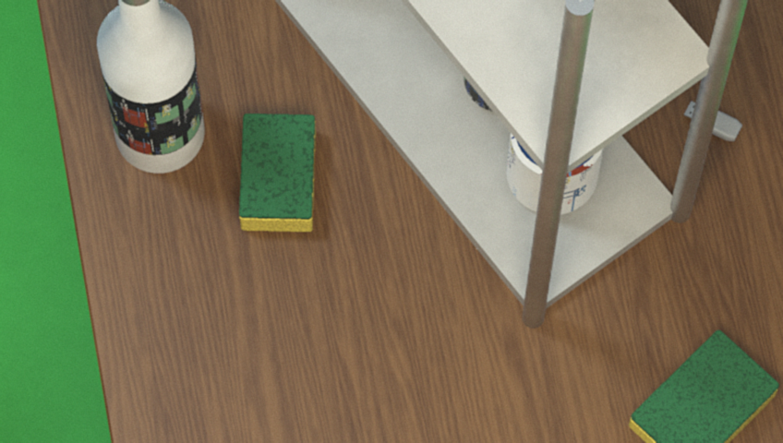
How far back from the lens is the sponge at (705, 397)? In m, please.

Looks like 2.53m.

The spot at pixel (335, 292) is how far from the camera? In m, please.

Approximately 2.59m.

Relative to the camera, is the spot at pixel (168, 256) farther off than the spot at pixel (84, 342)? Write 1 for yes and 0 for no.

0

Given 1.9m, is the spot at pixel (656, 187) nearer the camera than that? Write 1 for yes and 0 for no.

0

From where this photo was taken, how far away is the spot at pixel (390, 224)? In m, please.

2.61m, roughly.

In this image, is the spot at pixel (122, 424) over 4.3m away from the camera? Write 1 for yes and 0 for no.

0

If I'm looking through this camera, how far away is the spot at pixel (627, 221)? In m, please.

Roughly 2.60m from the viewpoint.

